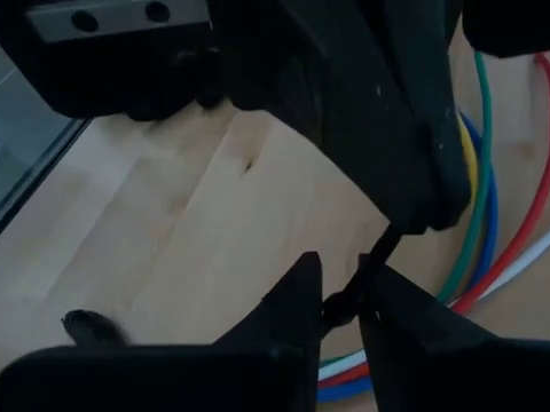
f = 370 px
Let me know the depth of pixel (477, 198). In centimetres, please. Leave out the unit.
17.9
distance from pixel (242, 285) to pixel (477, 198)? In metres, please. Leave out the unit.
0.135
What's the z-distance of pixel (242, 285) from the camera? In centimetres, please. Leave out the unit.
21.6
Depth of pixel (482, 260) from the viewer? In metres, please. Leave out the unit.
0.162
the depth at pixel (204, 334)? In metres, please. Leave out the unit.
0.207
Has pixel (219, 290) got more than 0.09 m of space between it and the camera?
yep
